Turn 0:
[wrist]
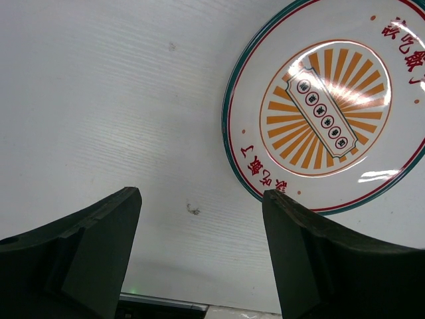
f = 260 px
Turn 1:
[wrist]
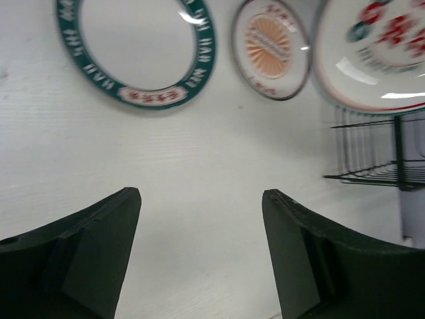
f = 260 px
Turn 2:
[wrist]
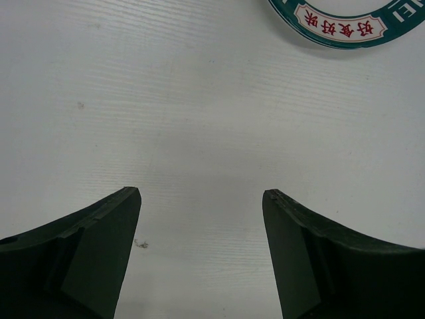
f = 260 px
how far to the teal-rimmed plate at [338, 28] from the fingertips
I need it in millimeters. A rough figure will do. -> 196
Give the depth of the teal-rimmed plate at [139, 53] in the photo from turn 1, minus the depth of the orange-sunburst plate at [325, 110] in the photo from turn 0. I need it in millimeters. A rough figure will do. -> 108
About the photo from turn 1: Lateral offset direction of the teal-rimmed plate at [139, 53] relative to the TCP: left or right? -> left
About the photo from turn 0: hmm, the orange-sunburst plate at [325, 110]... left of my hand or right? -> right
